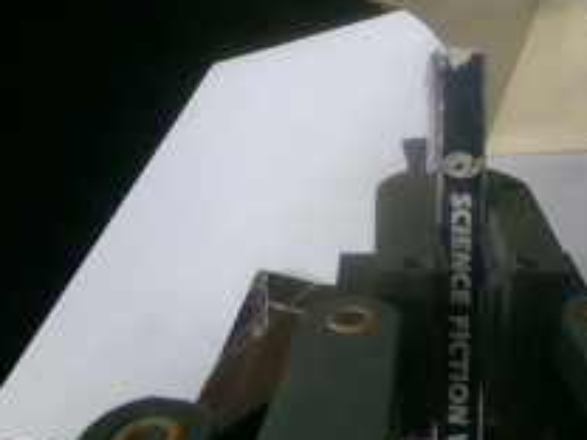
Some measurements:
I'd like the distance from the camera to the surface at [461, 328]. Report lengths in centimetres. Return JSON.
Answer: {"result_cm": 8.6}
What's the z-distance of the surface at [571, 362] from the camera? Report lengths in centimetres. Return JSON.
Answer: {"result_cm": 6.5}
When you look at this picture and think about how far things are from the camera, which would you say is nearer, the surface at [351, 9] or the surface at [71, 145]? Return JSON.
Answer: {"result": "surface at [71, 145]"}
